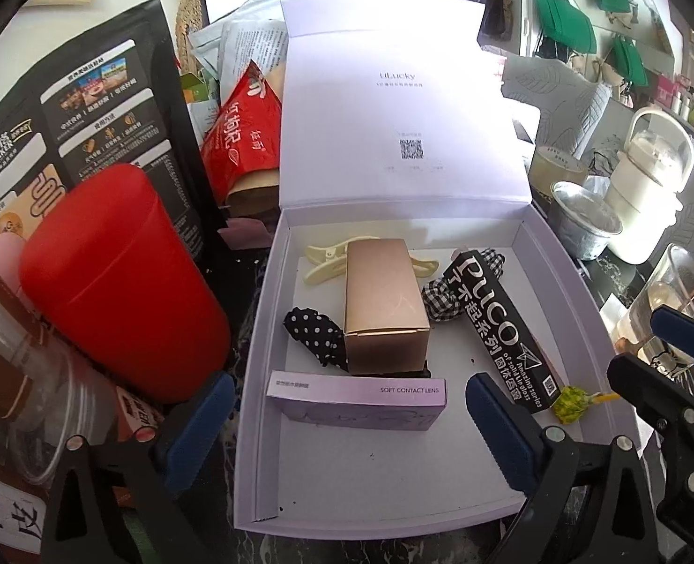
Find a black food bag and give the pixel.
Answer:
[91,114]

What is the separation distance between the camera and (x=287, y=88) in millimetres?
228

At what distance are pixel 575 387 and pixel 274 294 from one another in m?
0.229

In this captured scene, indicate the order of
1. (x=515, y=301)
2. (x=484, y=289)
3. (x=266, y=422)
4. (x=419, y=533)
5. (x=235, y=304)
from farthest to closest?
(x=235, y=304)
(x=515, y=301)
(x=484, y=289)
(x=266, y=422)
(x=419, y=533)

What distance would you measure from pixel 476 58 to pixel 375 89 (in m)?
0.136

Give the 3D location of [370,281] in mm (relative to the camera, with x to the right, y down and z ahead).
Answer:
(14, 0, 174)

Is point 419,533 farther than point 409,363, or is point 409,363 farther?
point 409,363

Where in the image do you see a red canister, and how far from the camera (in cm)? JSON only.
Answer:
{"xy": [119, 278], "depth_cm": 10.3}

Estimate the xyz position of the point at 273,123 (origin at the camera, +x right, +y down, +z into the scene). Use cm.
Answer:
(-6.8, -14.7, 23.2)

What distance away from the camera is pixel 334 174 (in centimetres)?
22.1

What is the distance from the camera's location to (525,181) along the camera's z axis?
0.215 metres

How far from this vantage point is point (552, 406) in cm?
14.4

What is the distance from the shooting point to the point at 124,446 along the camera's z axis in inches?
2.06

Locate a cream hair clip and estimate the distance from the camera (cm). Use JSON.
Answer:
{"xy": [323, 264], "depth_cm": 22.8}

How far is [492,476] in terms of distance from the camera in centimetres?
13.0

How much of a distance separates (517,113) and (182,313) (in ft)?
1.389

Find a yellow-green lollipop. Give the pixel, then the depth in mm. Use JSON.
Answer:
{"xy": [567, 402], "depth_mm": 133}

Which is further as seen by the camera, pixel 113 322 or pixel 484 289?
pixel 484 289

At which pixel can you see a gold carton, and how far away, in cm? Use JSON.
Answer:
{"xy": [386, 297], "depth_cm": 16.1}

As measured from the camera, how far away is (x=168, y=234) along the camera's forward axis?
0.136 m

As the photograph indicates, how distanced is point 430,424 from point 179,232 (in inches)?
9.39

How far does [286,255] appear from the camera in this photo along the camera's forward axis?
0.716 feet

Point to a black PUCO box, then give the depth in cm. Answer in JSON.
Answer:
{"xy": [494, 329], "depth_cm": 16.4}
